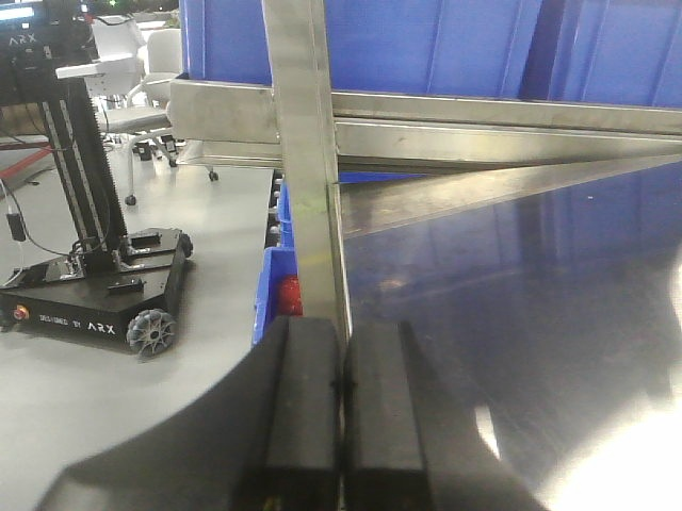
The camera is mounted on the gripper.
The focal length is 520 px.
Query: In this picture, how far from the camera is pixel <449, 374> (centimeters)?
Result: 31.1 centimeters.
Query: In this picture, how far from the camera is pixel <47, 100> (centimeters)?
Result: 140.6 centimeters.
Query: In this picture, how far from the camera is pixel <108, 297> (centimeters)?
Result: 153.5 centimeters.
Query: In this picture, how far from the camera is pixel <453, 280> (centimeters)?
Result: 40.2 centimeters.
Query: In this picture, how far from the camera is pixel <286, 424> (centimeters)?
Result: 7.7 centimeters.
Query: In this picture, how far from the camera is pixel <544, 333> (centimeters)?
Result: 34.2 centimeters.
